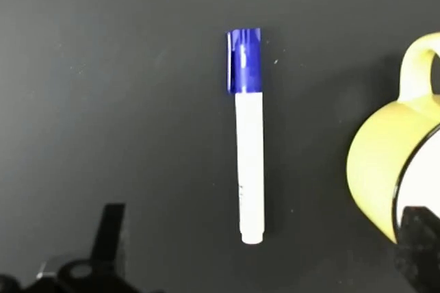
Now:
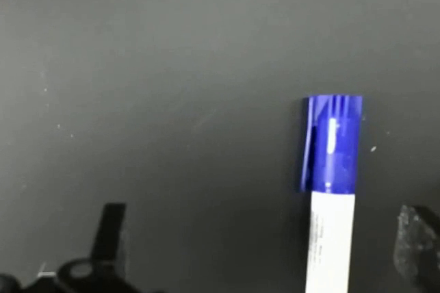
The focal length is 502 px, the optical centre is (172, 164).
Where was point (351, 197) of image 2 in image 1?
[260, 95]
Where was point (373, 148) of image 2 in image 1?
[275, 61]
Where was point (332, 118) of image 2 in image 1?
[241, 44]
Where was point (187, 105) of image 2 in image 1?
[150, 46]
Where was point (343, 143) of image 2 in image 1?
[250, 60]
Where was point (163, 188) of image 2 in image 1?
[141, 102]
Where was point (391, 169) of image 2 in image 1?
[289, 74]
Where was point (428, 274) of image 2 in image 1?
on the gripper
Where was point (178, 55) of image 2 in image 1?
[140, 13]
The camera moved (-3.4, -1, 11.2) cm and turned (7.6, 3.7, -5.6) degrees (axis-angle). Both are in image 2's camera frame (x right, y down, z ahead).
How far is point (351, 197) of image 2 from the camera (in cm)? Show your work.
Same point in image 1: (260, 95)
Lens distortion: small
Corrected for the turn = (260, 95) rotated by (-7.6, -3.7, 5.6) degrees = (229, 169)
Shift in x = 229 - 351 = -122 px
Pixels from centre = 229 - 172 = 57 px
Depth = (focal length * move right - pixels from centre * move ahead) / shift = (502 * (-3.4) - 57 * 11.2) / (-122) = (-1706.8 - 638.4) / (-122) = -2345.2 / (-122) = 19.2 cm
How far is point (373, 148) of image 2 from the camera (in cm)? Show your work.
Same point in image 1: (275, 61)
Lens distortion: small
Corrected for the turn = (275, 61) rotated by (-7.6, -3.7, 5.6) degrees = (246, 138)
Shift in x = 246 - 373 = -127 px
Pixels from centre = 246 - 172 = 74 px
Depth = (focal length * move right - pixels from centre * move ahead) / shift = (502 * (-3.4) - 74 * 11.2) / (-127) = (-1706.8 - 828.8) / (-127) = -2535.6 / (-127) = 20.0 cm
